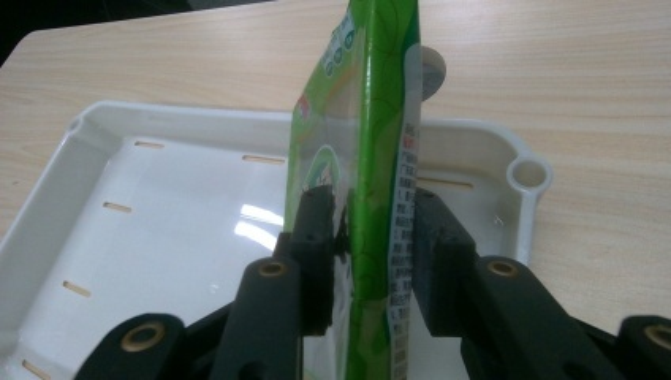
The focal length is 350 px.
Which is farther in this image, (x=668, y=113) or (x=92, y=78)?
(x=92, y=78)

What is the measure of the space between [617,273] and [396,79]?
0.15 meters

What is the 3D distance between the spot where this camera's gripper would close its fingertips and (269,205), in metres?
0.12

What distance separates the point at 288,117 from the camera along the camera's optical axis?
0.633 feet

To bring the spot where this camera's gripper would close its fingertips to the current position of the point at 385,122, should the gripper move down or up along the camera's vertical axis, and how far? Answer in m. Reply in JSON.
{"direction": "up", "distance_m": 0.021}

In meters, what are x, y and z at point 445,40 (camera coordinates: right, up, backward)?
(0.074, 0.100, -0.230)

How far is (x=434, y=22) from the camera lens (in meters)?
0.24

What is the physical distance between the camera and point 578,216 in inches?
6.47

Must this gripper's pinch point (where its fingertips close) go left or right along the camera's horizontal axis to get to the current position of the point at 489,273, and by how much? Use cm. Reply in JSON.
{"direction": "right", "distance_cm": 2.2}

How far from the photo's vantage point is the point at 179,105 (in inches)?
11.62

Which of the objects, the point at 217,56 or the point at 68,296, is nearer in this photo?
the point at 68,296

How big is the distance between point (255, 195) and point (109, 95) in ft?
0.73

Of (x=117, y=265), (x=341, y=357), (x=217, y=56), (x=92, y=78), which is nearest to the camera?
(x=341, y=357)

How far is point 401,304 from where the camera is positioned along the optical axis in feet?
0.26

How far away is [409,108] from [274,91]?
20.6cm

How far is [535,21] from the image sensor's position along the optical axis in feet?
0.70

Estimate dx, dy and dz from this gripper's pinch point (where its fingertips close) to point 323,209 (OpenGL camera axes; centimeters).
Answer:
(-1.2, 0.2, 2.5)

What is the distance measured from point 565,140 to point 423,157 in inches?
2.92

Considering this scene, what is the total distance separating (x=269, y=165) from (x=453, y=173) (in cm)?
11.8

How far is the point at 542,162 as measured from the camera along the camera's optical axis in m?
0.14

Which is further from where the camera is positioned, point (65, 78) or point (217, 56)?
point (65, 78)

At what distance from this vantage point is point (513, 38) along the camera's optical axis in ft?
0.70

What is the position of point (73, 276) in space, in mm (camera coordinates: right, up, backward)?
(-193, -64, -252)

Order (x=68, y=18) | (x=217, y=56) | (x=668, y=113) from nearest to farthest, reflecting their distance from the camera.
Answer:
1. (x=668, y=113)
2. (x=217, y=56)
3. (x=68, y=18)

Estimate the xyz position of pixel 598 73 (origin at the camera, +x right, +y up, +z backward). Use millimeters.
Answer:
(146, 64, -188)

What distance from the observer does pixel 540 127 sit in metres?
0.19

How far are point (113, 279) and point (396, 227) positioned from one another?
24.0 cm
